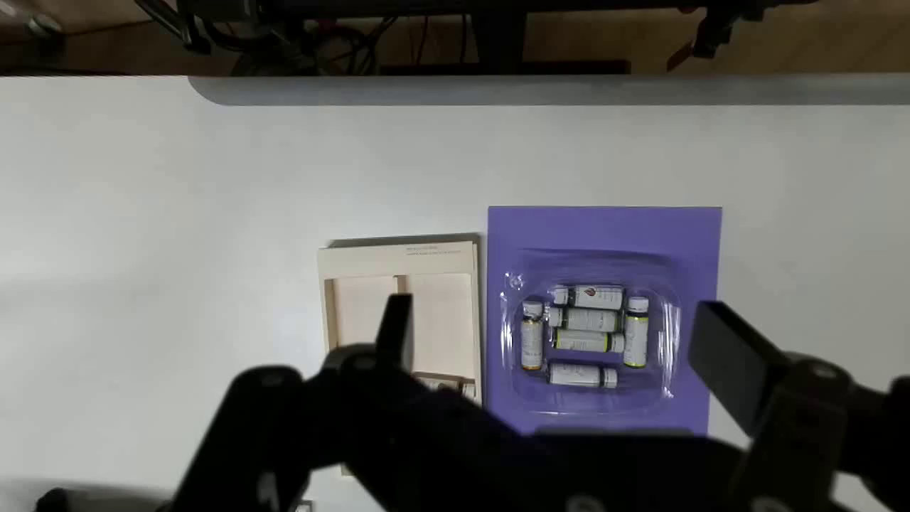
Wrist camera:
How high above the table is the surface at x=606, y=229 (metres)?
0.000
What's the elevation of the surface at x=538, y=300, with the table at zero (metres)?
0.017
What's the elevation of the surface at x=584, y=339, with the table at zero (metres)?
0.035
